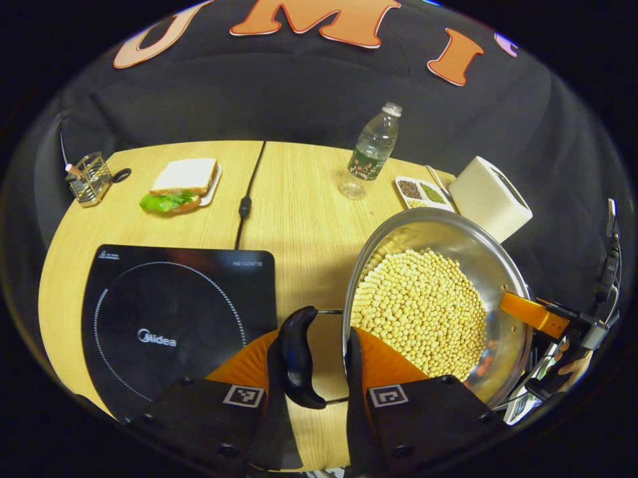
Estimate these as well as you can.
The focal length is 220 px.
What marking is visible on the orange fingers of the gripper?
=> Each orange finger bears a square black-and-white fiducial marker.
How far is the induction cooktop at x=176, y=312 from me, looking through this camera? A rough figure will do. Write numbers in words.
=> Seven inches
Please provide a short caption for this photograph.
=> Robot gripper at a tabletop cooking setup
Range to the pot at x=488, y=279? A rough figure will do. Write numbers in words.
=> Nine inches
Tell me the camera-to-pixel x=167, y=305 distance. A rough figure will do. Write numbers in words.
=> Seven inches
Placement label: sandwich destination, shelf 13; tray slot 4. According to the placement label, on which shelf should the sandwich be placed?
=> The sandwich should be placed on shelf 13.
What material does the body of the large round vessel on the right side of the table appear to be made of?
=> The vessel appears to be made of shiny metal, such as stainless steel.
